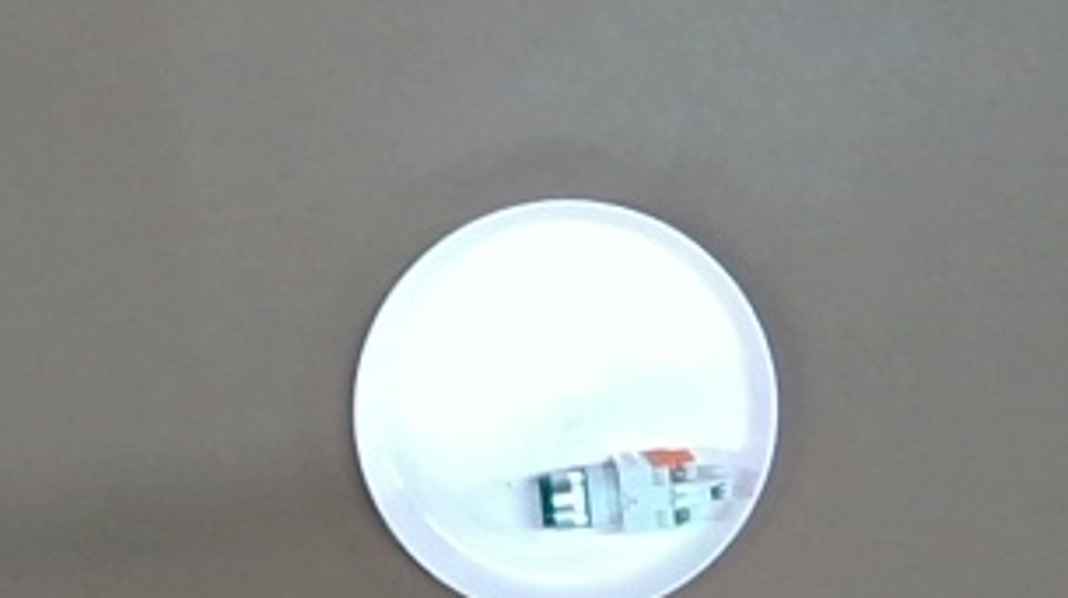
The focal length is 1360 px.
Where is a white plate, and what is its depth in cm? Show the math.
Pixel: (562, 330)
Opposite edges: (355, 409), (775, 409)
Apparent size = 775 − 355 = 420 px
Real size ≈ 18.5 cm
Distance from the camera = focal length × real size / apparent size = 1360 × 18.5 / 420 = 59.9 cm
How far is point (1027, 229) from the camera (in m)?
0.60
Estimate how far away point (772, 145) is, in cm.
59.3
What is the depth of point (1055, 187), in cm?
59.4
